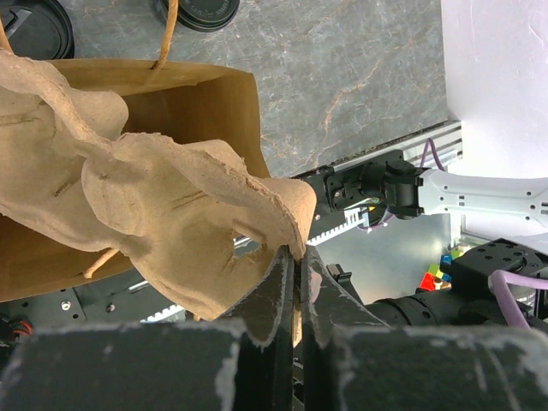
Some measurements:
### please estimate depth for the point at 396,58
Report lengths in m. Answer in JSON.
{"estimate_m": 0.691}

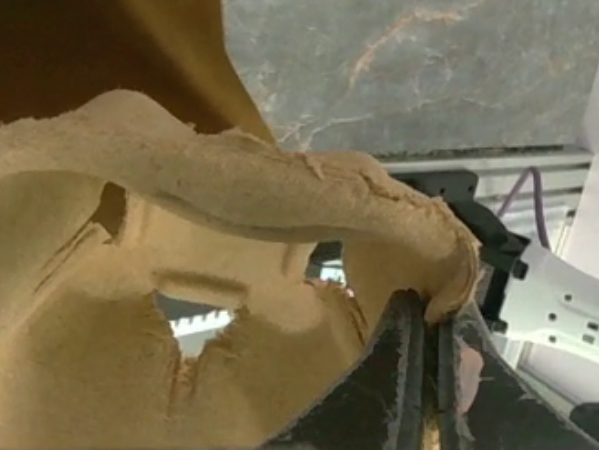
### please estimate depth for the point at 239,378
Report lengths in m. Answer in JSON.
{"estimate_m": 0.176}

